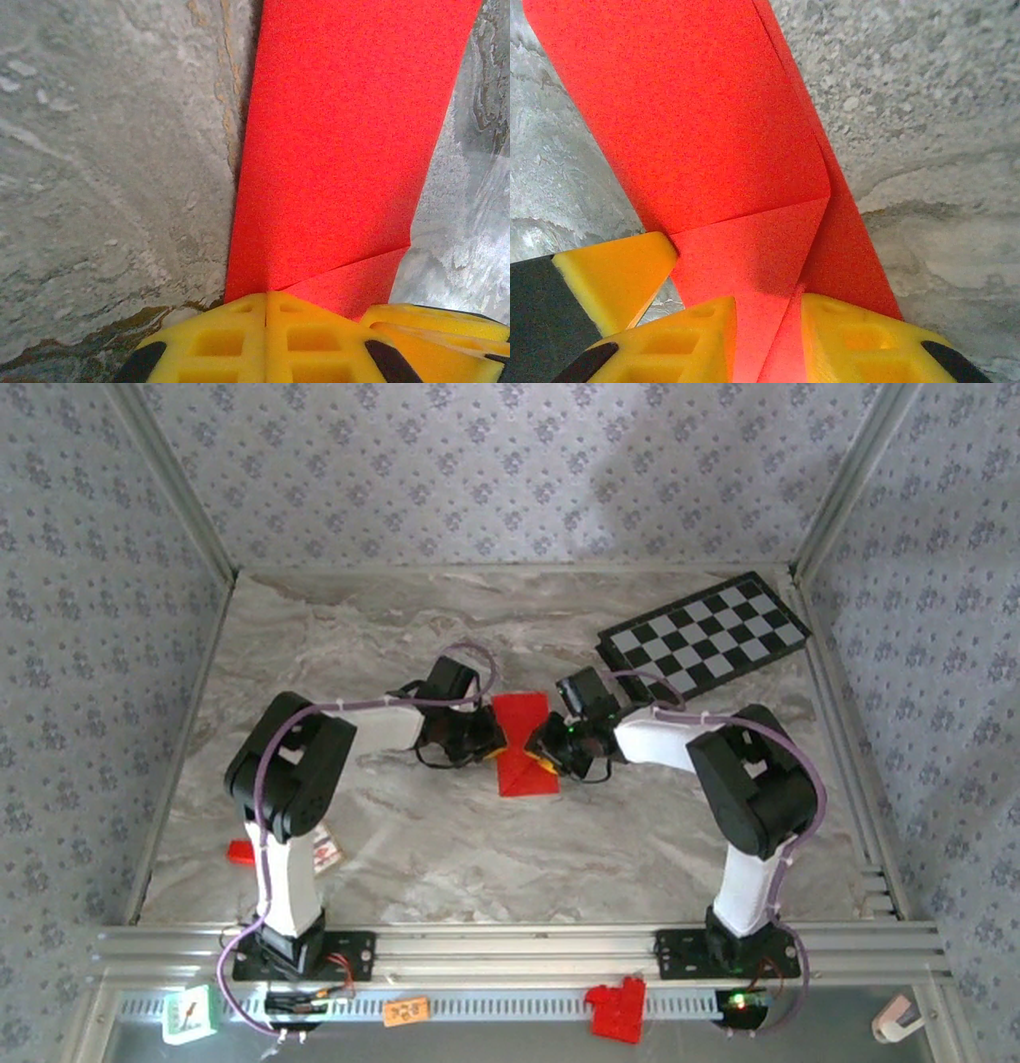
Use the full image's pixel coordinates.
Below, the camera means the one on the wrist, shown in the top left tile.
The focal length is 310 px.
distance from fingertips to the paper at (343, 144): 0.05 m.
